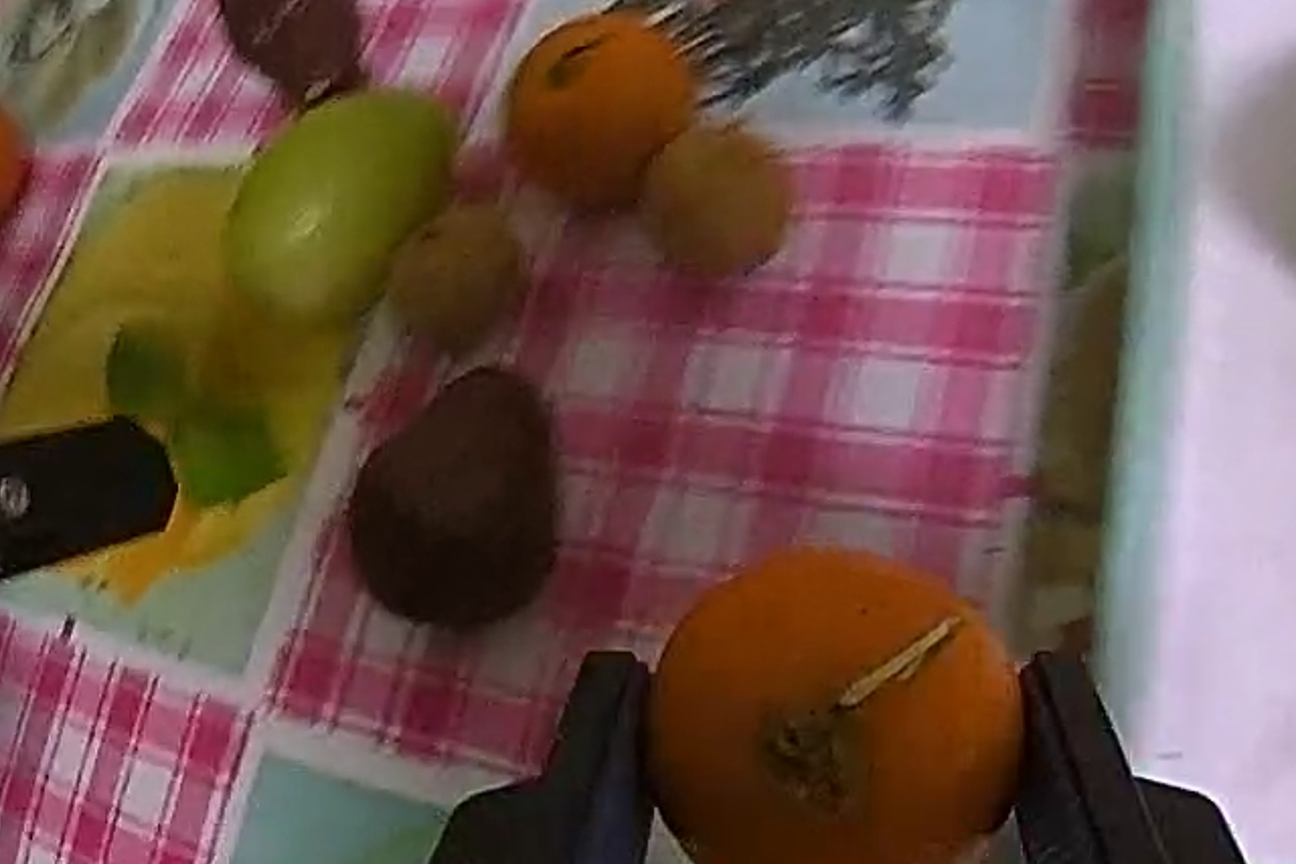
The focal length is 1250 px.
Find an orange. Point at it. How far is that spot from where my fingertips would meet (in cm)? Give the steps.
Where the fingertips would meet: at (829, 711), depth ≈ 12.9 cm
Orange: at (839, 735), depth ≈ 10.1 cm
Forward = object depth − fingertip depth = 10.1 − 12.9 = -2.8 cm
Right of the fingertips ≈ 0.1 cm
Down from the fingertips ≈ -0.6 cm
Straight-line distance = √(forward² + right² + down²) = √((-2.8)² + 0.1² + (-0.6)²) = 2.9 cm
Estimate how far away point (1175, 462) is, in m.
0.177
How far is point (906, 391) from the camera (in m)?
0.200
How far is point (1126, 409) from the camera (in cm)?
15.5
